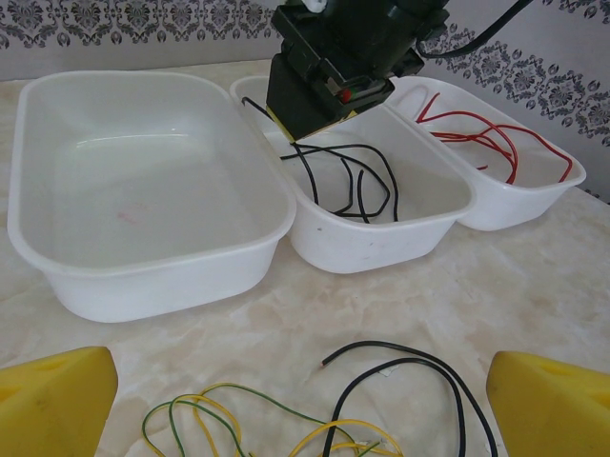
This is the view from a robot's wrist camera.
Input: Camera distance of point (198, 126) (inches)? A rough figure will do. Reply in plain English.
Output: Relative to the camera, point (198, 126) sits at a depth of 15 in.
Input: Measured from the camera, is the table at (533, 305) farther than point (393, 391)?
Output: Yes
Input: How far is point (23, 97) from where the picture was taken (inches)? A rough figure will do. Reply in plain English.
Output: Relative to the camera, point (23, 97) sits at a depth of 11 in.
Input: Please tell me the depth of point (593, 262) as seen from the camera. I need it in inches. A rough figure will do. Reply in plain English.
Output: The camera is separated from point (593, 262) by 15 in.
Input: Depth estimate for point (220, 116), please. I need it in inches. A rough figure will do. Reply in plain English.
Output: From the viewpoint of this photo, point (220, 116) is 14 in away.
